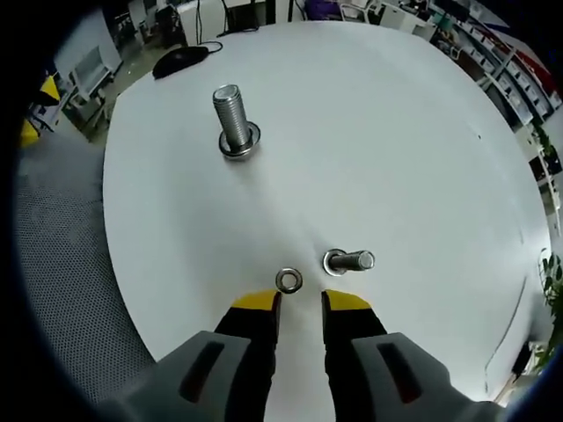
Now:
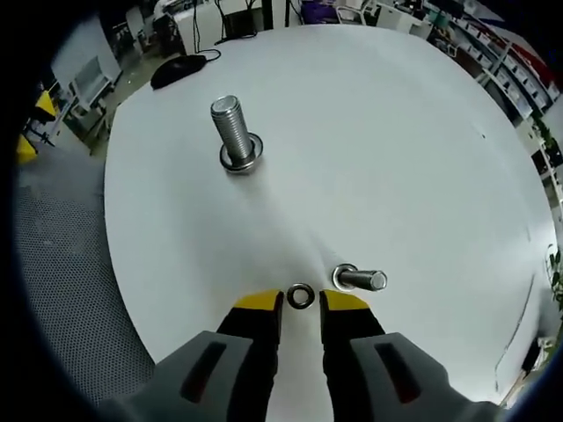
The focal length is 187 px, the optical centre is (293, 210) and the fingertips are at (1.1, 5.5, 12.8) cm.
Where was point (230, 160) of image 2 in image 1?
[229, 146]
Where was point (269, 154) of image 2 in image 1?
[266, 142]
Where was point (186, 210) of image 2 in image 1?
[184, 195]
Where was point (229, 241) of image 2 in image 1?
[224, 226]
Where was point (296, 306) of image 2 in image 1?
[285, 290]
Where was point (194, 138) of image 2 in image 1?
[194, 126]
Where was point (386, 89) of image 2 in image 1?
[384, 86]
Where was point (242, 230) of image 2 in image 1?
[237, 216]
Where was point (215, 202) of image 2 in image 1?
[213, 187]
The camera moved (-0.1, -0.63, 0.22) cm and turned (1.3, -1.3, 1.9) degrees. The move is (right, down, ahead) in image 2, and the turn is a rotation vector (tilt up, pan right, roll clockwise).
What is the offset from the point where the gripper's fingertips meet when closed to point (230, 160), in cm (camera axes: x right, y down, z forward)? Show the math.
In image 1: (229, 146)
Lens distortion: small
Corrected for the turn = (229, 146) rotated by (-1.3, 1.3, -1.9) degrees = (232, 153)
Shift in y = 153 - 160 = -7 px, too small to triangulate
Estimated depth ≈ 13.8 cm
Right of the camera ≈ -4.9 cm
Down from the camera ≈ -3.9 cm
From the fingertips = (right, down, depth) - fingertips = (-4.9, -3.9, 13.8) - (1.1, 5.5, 12.8) = (-6.0, -9.4, 1.0) cm
Between the fingers? no
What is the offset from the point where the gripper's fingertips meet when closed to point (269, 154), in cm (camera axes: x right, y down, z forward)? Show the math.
In image 1: (266, 142)
Lens distortion: small
Corrected for the turn = (266, 142) rotated by (-1.3, 1.3, -1.9) degrees = (268, 148)
Shift in y = 148 - 154 = -6 px, too small to triangulate
Estimated depth ≈ 15.7 cm
Right of the camera ≈ -2.0 cm
Down from the camera ≈ -4.9 cm
From the fingertips = (right, down, depth) - fingertips = (-2.0, -4.9, 15.7) - (1.1, 5.5, 12.8) = (-3.1, -10.4, 2.9) cm
Between the fingers? no
